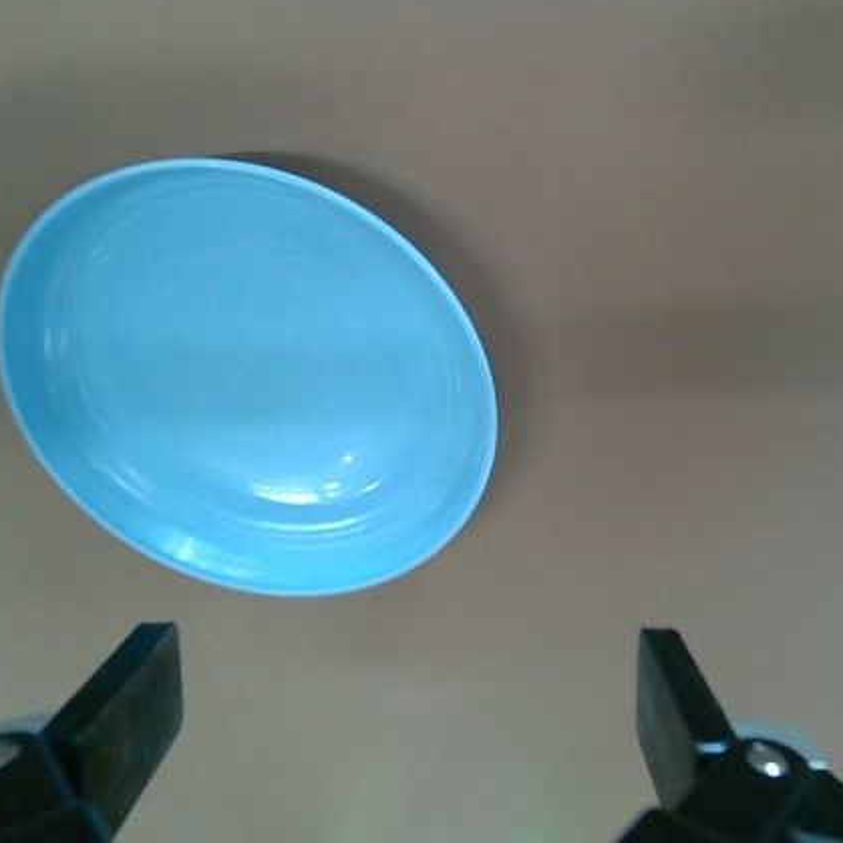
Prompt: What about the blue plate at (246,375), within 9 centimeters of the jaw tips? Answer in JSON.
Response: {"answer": false}

